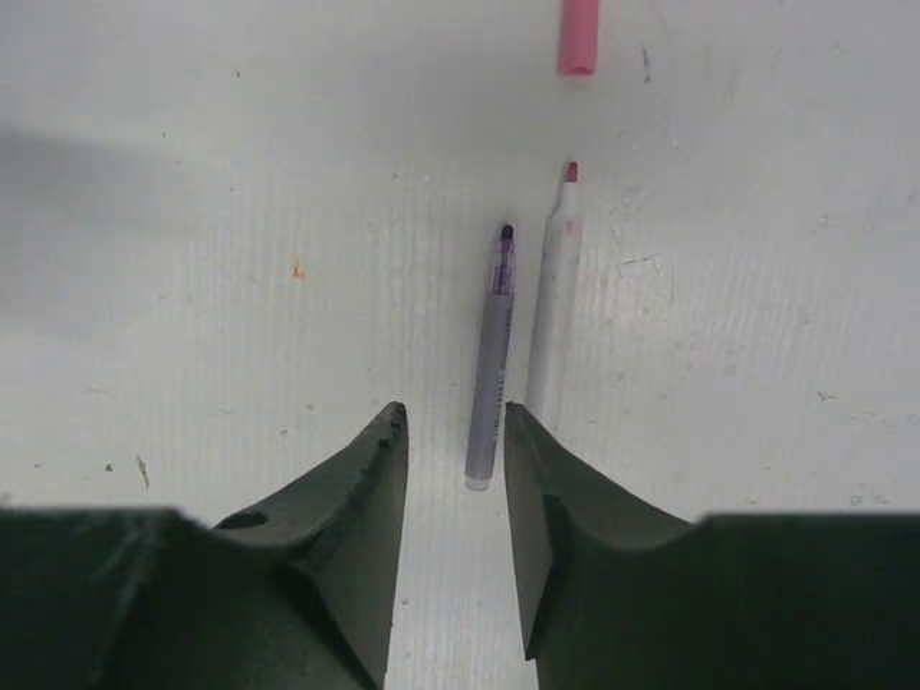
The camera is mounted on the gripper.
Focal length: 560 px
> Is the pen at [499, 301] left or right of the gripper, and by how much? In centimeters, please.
1.6 centimeters to the right to line up with the pen at [499, 301].
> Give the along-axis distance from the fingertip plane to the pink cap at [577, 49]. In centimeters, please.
12.1 centimeters from the fingertips.
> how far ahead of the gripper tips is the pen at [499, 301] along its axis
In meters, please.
0.072 meters in the pointing direction.
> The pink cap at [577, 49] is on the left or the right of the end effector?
Looks like right.
